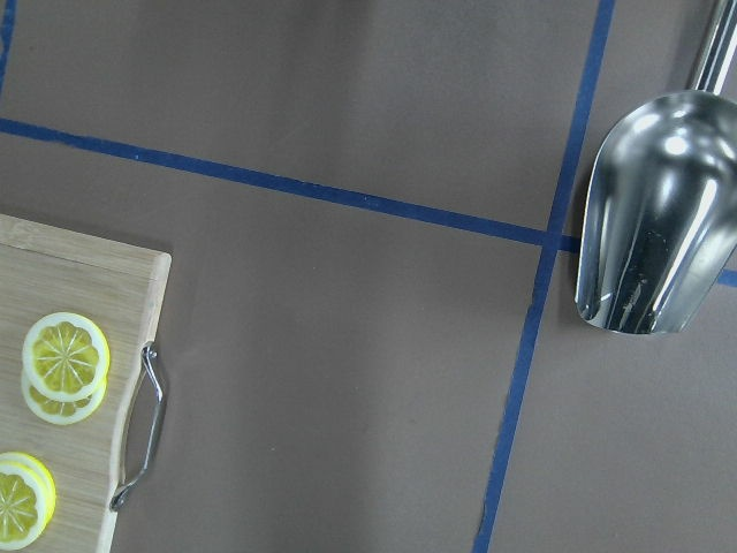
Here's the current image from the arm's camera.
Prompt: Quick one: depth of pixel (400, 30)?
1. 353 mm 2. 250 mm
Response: 1

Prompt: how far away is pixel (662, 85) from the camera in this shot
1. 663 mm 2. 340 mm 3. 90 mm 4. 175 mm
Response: 2

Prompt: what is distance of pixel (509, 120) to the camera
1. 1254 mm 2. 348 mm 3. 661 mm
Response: 2

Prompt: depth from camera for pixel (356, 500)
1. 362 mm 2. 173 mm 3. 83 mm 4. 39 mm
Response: 1

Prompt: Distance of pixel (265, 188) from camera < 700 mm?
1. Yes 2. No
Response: 1

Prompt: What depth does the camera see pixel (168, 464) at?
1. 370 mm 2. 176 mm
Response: 1

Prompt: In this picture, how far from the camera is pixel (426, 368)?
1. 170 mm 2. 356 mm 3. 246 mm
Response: 2

